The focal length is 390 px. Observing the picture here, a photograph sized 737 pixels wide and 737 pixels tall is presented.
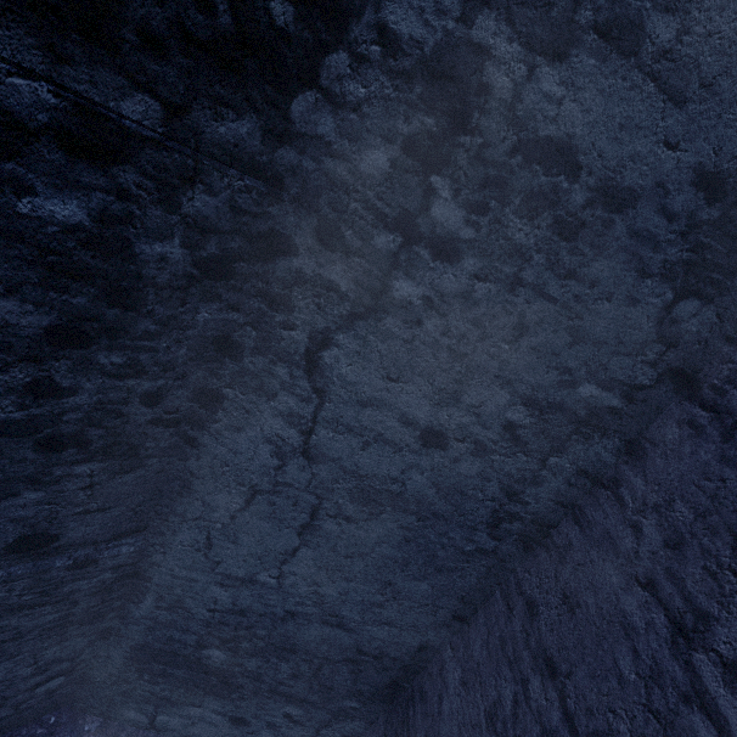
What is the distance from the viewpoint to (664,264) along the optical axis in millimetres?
1929

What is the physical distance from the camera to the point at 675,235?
1874mm

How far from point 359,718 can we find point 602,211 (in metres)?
4.40

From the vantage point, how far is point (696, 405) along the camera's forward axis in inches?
82.5

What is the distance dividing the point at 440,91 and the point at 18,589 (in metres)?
3.51

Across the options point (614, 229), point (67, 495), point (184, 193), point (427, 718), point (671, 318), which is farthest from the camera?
point (427, 718)

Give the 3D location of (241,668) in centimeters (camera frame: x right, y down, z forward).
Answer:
(-104, 247, 328)

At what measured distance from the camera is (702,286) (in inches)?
77.4

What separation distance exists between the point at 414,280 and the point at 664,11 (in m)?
1.46

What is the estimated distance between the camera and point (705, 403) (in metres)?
2.05

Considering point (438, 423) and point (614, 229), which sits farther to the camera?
point (438, 423)

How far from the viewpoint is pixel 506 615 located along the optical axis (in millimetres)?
2688

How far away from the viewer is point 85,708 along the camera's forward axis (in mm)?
3551

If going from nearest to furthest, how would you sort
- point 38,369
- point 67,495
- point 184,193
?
point 184,193, point 38,369, point 67,495

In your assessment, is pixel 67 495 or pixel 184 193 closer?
pixel 184 193

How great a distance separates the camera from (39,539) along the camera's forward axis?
227 cm

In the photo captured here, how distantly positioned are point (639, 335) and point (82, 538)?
11.4ft

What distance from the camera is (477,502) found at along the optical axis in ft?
8.37

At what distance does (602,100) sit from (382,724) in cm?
471

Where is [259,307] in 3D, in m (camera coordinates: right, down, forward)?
(-0.57, -0.32, 2.04)

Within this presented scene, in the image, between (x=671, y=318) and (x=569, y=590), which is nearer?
(x=671, y=318)

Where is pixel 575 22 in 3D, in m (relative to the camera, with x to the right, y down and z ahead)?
(0.85, -1.41, 1.54)

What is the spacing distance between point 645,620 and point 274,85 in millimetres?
2930
